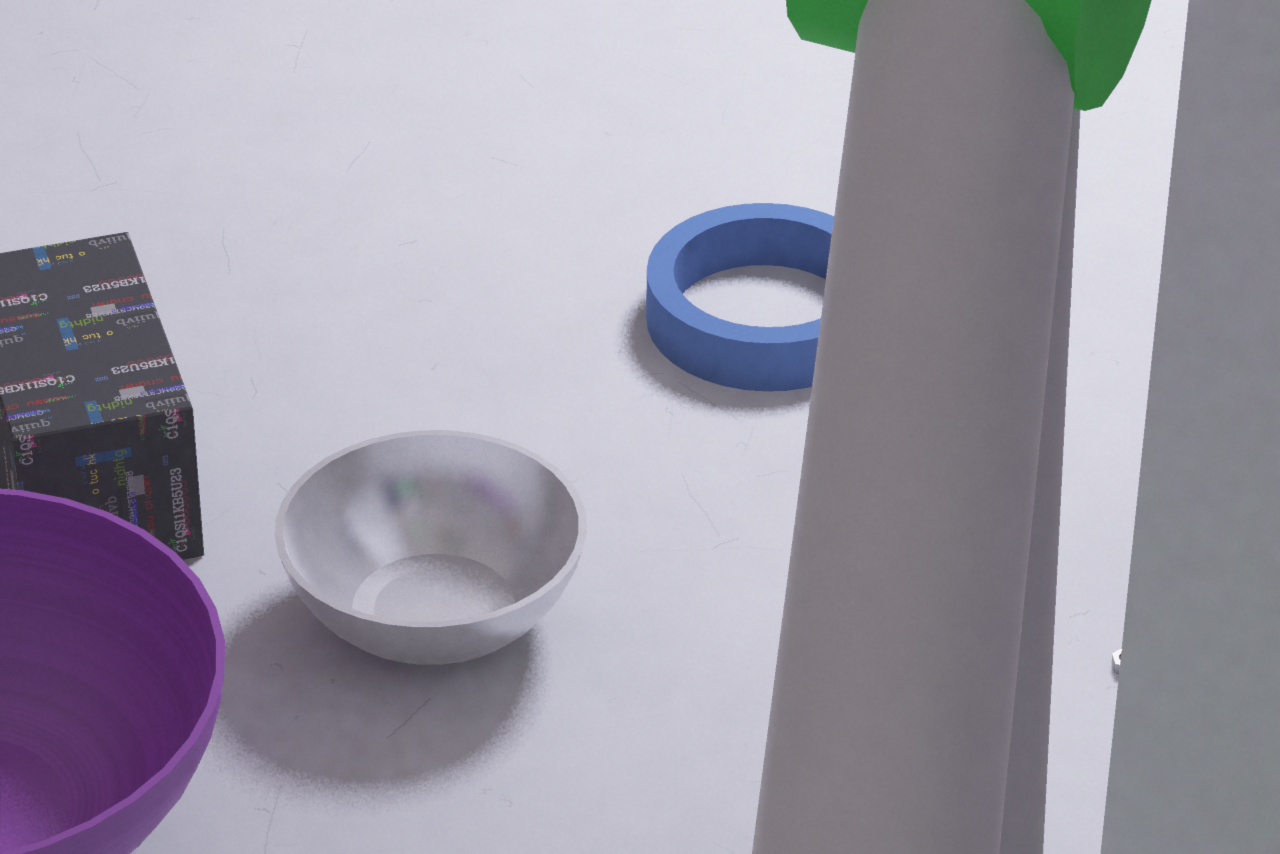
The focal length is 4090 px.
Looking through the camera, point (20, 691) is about 5 ft away.
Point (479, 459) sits 5 ft from the camera.
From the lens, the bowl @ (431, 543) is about 5 ft away.
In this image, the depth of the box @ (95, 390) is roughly 5 ft.
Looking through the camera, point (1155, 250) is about 6 ft away.
